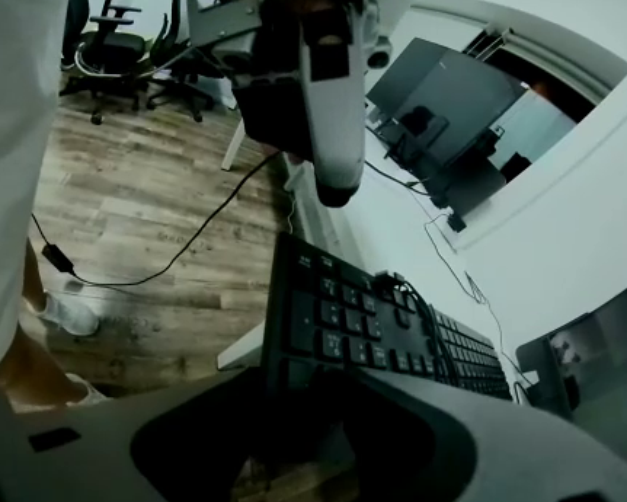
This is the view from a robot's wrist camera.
(1) Which one is closer to the lens, the keyboard at <370, 317> or pixel <348, 153>, in this image?
Solution: The nearer one is pixel <348, 153>.
(2) From where the camera is, is pixel <127, 105> the more distant one compared to pixel <418, 201>? Write 1 for yes and 0 for no.
Solution: 1
(3) Estimate depth: pixel <348, 95>.
Solution: 3.5 inches or so.
